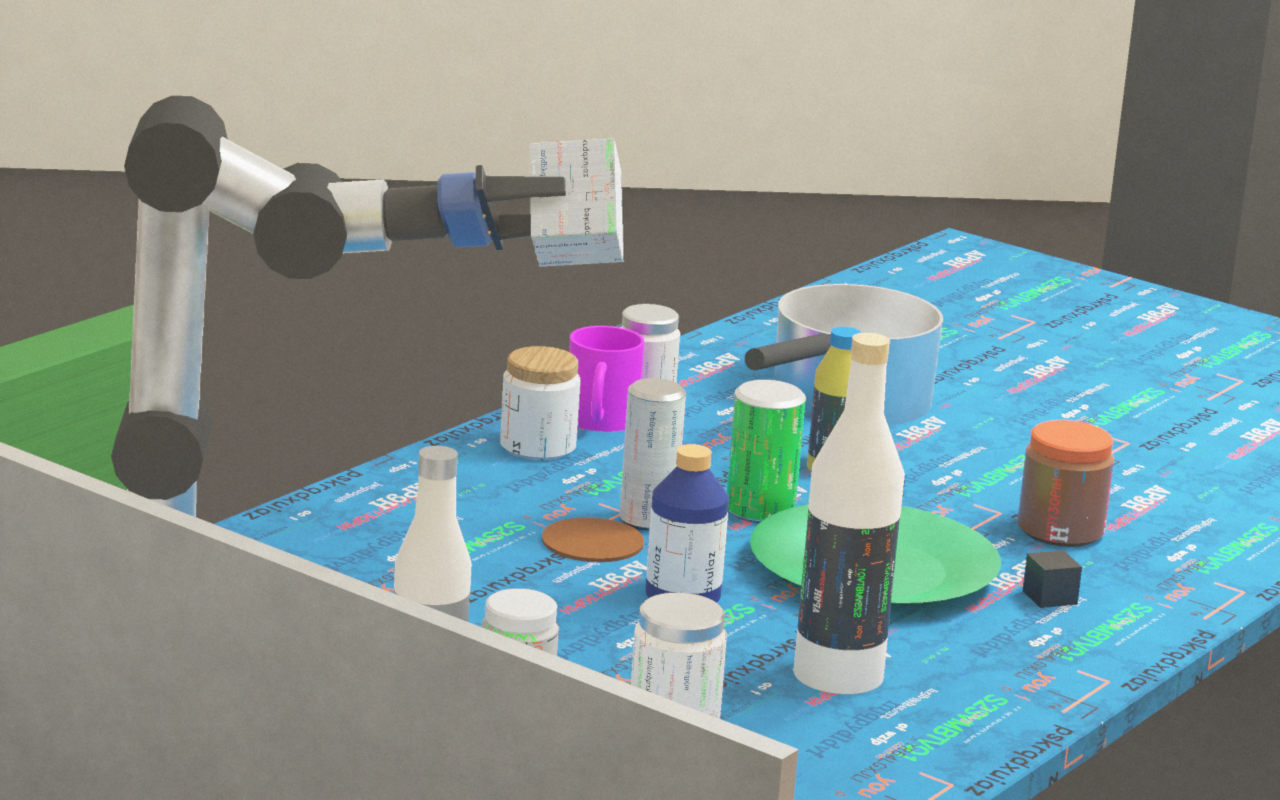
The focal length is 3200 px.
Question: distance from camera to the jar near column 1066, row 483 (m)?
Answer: 2.96 meters.

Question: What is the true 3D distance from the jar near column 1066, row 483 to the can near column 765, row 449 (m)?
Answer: 0.28 meters.

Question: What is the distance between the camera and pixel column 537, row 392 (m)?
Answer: 3.07 meters.

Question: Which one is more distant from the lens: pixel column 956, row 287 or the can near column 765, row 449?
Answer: Pixel column 956, row 287.

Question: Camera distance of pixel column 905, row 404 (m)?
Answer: 3.26 meters.

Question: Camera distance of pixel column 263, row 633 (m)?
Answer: 2.47 meters.

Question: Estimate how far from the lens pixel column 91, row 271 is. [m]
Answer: 5.87 meters.

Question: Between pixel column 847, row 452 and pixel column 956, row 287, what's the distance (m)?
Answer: 1.11 meters.

